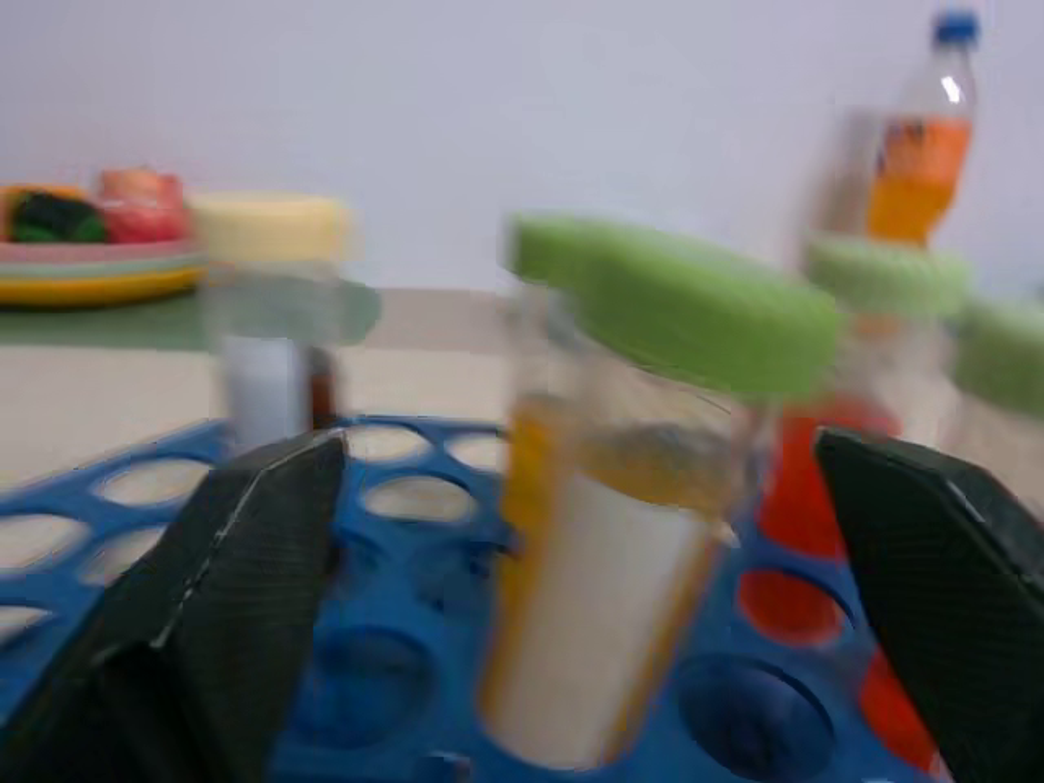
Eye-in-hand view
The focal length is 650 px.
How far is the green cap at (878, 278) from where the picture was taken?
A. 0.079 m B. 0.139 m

B. 0.139 m

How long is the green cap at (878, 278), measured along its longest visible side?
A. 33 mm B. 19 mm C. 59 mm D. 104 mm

A. 33 mm

